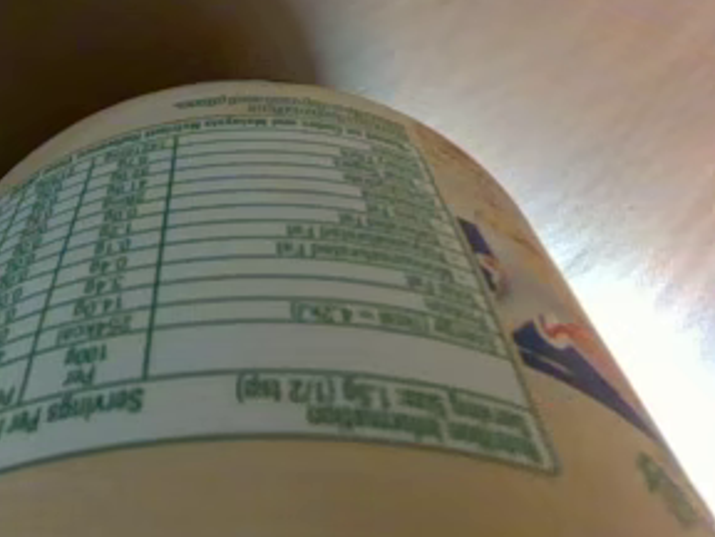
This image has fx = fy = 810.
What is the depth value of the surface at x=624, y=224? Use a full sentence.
In camera coordinates, the surface at x=624, y=224 has a depth of 5.4 in.
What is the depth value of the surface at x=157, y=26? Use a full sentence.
In camera coordinates, the surface at x=157, y=26 has a depth of 3.4 in.
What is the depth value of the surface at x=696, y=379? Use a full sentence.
In camera coordinates, the surface at x=696, y=379 has a depth of 6.7 in.
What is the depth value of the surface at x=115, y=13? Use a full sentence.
In camera coordinates, the surface at x=115, y=13 has a depth of 3.2 in.
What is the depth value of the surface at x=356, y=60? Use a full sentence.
In camera coordinates, the surface at x=356, y=60 has a depth of 3.9 in.
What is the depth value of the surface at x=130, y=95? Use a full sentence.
In camera coordinates, the surface at x=130, y=95 has a depth of 3.4 in.
